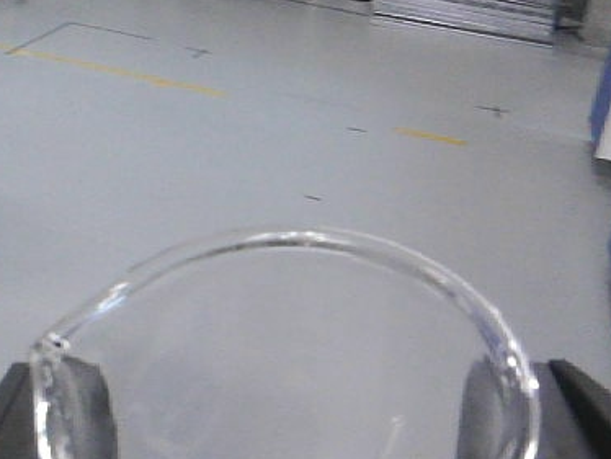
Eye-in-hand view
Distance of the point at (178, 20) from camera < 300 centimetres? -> No
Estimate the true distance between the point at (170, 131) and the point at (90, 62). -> They're about 721 millimetres apart.
